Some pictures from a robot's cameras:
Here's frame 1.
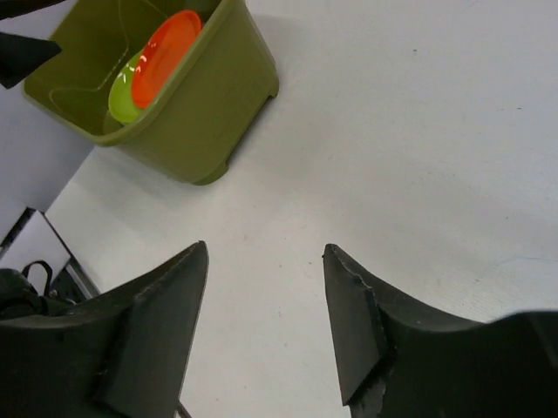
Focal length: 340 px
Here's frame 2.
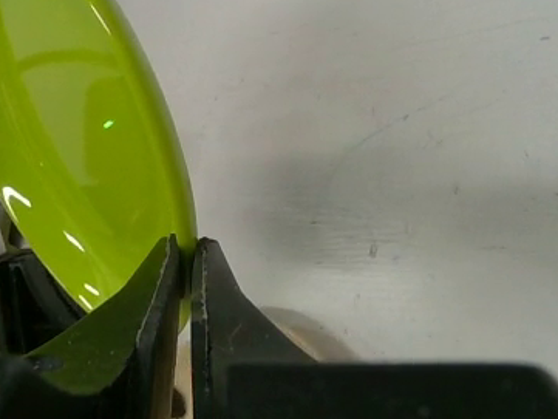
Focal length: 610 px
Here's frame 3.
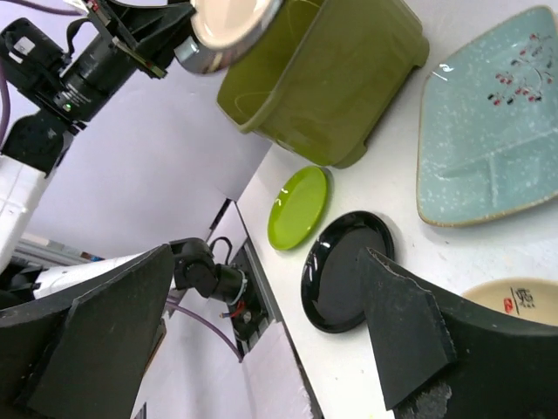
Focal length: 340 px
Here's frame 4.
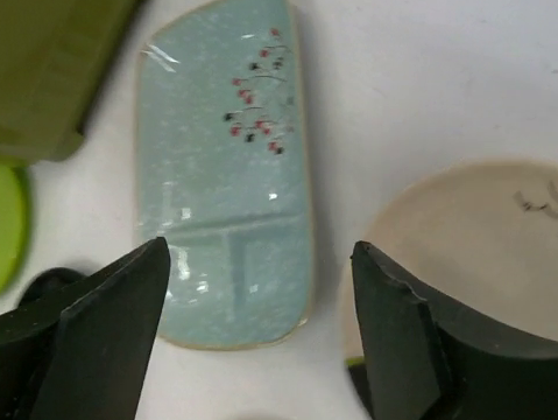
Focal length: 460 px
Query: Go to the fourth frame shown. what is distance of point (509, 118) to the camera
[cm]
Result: 21.6 cm
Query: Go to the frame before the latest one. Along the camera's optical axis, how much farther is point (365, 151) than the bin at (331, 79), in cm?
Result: 7.7 cm
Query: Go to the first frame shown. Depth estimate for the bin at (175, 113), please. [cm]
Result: 38.5 cm
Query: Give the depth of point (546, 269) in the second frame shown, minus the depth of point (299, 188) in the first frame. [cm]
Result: -20.9 cm
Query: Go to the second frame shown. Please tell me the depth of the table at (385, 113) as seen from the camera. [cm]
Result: 29.5 cm
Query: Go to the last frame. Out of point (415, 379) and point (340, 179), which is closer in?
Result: point (415, 379)
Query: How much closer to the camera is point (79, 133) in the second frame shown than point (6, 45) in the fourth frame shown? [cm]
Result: 9.7 cm
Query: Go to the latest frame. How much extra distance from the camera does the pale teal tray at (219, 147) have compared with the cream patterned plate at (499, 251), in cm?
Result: 9.1 cm
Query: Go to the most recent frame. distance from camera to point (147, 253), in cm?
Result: 12.6 cm
